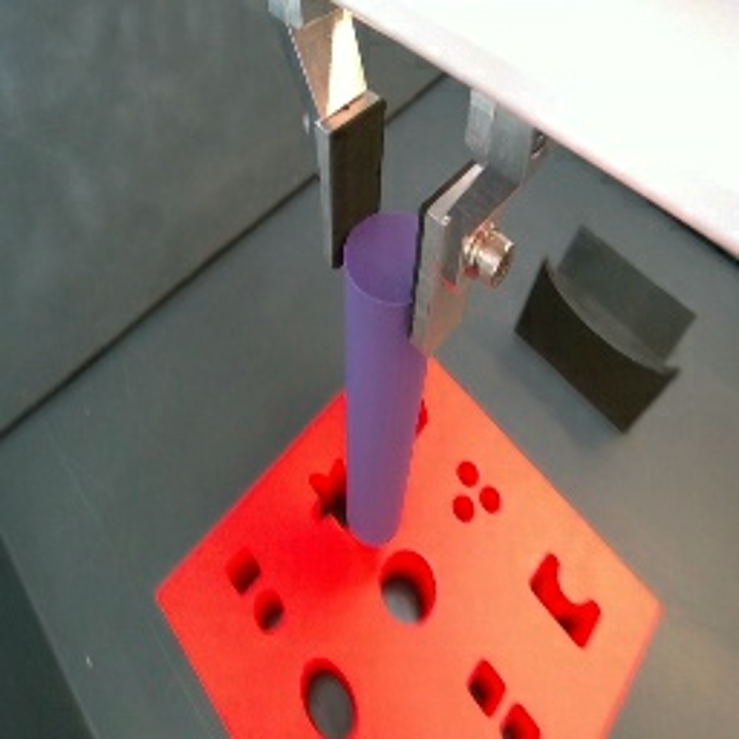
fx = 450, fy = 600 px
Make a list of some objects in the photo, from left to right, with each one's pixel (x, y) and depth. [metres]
red board with holes: [495, 607], 0.283 m
black curved block: [610, 330], 0.433 m

